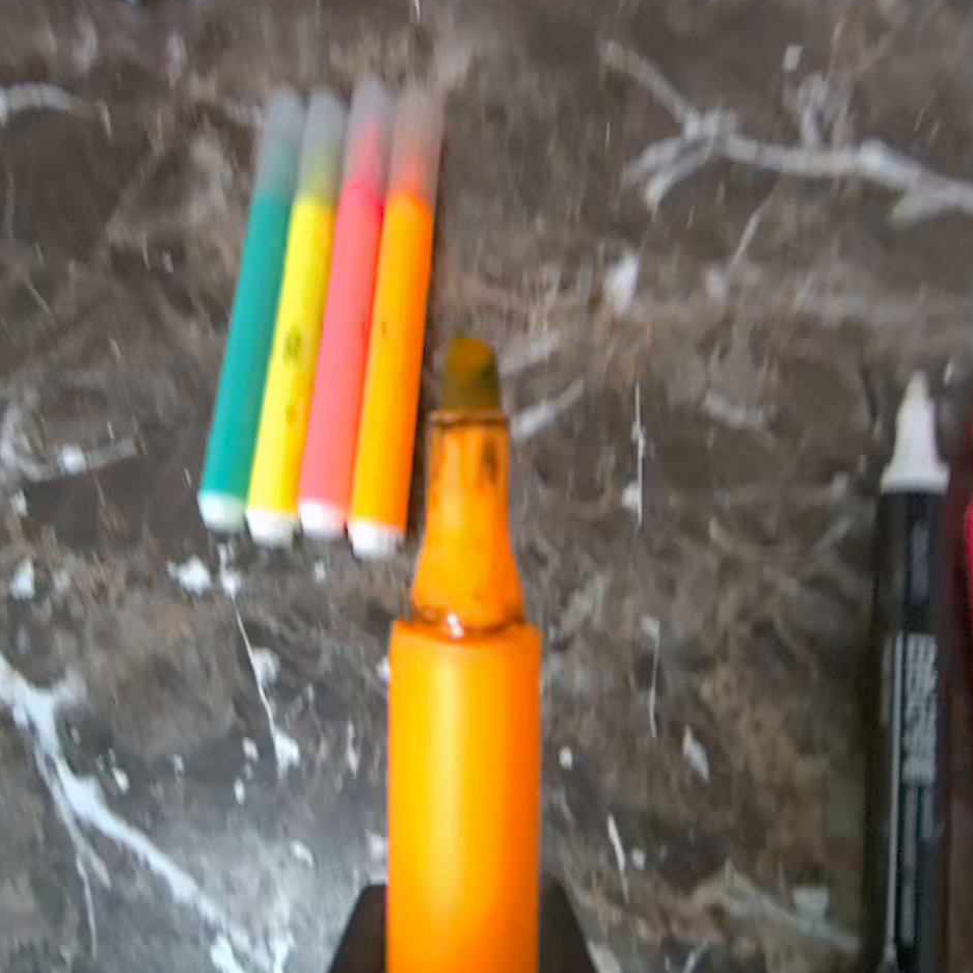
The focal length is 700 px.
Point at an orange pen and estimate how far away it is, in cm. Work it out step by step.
Pixel: (467, 644)
Edge pixels: (389, 745), (540, 747)
Span in pixels = sqrt((540 - 389)^2 + (747 - 745)^2) = 151 px
Actual span ≈ 1.5 cm
Distance from the camera = focal length * actual span / span in pixels = 700 * 1.5 / 151 = 7.0 cm
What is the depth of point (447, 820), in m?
0.068
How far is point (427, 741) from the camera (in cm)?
6.9
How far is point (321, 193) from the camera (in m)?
0.216
